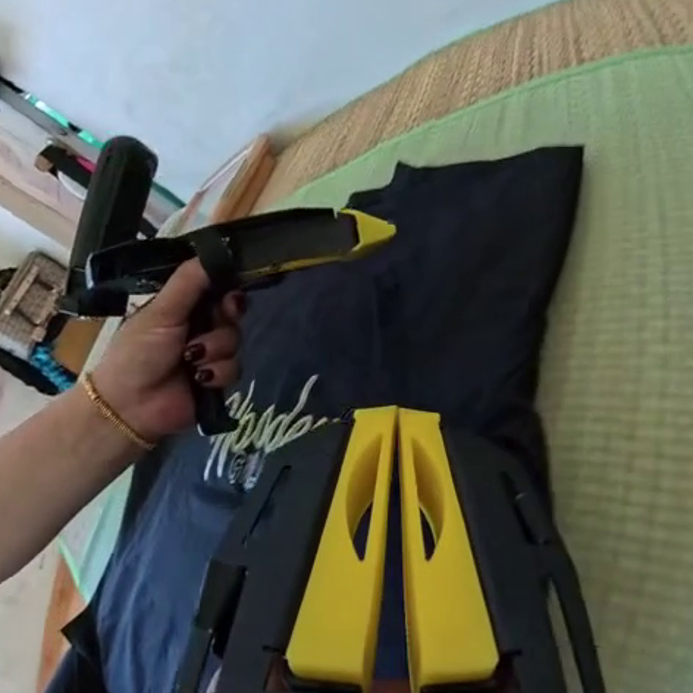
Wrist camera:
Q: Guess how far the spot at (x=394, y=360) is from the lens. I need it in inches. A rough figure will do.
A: 15 inches
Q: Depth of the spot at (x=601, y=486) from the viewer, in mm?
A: 206 millimeters
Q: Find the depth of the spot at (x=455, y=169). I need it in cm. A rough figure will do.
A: 47 centimeters
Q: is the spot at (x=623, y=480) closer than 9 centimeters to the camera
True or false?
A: false
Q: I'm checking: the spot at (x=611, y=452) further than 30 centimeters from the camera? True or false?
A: false
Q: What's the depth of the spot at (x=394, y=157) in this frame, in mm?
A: 636 millimeters
